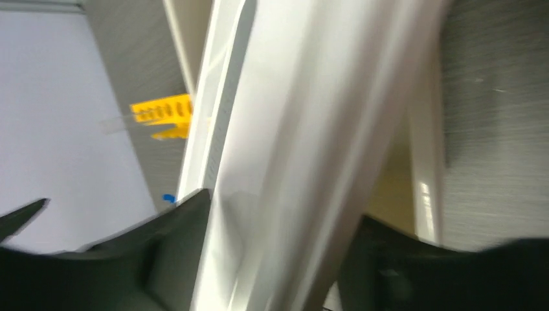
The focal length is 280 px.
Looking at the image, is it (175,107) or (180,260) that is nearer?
(180,260)

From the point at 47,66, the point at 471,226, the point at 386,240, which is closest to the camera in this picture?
the point at 386,240

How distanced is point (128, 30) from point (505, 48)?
2.134ft

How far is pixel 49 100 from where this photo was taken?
0.729 metres

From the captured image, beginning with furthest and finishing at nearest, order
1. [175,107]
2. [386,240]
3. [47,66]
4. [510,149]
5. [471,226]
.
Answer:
[47,66]
[175,107]
[471,226]
[510,149]
[386,240]

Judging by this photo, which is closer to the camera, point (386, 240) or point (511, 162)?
point (386, 240)

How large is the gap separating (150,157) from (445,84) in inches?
27.03

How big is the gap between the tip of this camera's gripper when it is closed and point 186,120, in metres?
0.283

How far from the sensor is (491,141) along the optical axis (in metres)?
0.247

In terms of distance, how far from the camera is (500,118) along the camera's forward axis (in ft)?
0.780

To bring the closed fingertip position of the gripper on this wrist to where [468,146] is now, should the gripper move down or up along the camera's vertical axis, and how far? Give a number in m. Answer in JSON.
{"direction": "up", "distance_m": 0.030}

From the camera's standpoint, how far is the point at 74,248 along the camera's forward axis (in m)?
0.764

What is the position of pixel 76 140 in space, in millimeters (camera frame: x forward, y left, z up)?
(770, 540, 52)

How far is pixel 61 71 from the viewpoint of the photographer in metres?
0.748

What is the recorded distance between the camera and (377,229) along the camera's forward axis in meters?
0.088

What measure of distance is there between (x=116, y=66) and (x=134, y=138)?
190mm

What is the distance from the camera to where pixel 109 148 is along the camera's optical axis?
832 mm

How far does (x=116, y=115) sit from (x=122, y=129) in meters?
0.044

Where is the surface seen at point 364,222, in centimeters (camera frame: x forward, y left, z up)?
(9.5, -3.2, -2.2)

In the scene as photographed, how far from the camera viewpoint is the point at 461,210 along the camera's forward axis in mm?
283

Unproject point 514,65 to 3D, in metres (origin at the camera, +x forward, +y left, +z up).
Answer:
(0.221, -0.194, 0.074)

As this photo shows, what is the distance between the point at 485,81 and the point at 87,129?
898 millimetres

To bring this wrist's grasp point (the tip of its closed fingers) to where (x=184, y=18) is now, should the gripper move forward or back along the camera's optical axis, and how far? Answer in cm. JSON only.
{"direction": "forward", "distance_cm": 11.1}

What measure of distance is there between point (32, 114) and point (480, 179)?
92.7 centimetres

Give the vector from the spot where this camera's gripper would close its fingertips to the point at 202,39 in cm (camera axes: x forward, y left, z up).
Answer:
(12.6, 6.5, 13.6)

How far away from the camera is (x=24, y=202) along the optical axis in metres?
0.689
